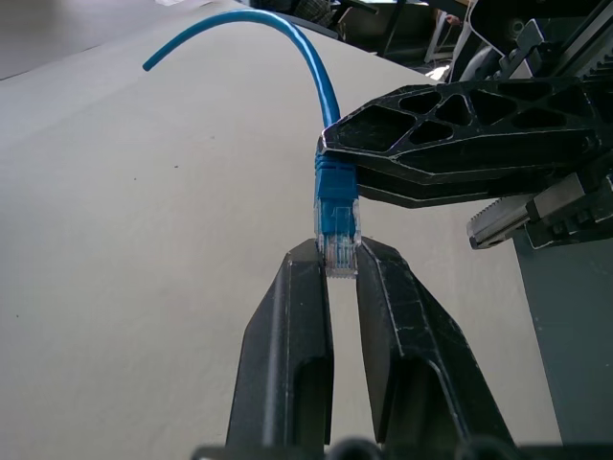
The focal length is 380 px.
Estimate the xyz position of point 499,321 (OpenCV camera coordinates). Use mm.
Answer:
(120, 56, 233)

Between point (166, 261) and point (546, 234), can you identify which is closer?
point (546, 234)

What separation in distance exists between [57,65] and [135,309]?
0.259m

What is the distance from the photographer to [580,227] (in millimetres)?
99

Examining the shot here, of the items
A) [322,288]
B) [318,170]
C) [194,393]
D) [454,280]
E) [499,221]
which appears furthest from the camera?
[454,280]

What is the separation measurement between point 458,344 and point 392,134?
0.054 metres

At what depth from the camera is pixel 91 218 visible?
0.679 ft

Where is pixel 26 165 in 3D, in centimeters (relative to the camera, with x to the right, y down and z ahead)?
(-16.7, -3.9, 22.3)

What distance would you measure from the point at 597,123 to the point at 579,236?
0.099ft

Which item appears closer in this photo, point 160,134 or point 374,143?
point 374,143

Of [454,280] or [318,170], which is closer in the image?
[318,170]

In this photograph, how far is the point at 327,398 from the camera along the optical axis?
0.207ft

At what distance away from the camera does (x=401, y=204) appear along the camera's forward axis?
110mm

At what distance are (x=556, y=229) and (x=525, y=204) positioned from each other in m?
0.011

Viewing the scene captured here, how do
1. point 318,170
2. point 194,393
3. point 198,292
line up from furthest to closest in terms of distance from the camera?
point 198,292, point 194,393, point 318,170

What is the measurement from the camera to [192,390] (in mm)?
156

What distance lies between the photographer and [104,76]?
321 mm

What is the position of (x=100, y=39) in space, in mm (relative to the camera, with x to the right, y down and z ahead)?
(-205, -191, 371)

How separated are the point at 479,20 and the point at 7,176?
25.1 cm

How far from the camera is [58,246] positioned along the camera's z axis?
188 mm

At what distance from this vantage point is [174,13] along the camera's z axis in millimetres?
476

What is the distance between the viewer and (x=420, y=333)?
0.063m

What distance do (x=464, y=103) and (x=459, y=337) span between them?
0.059m
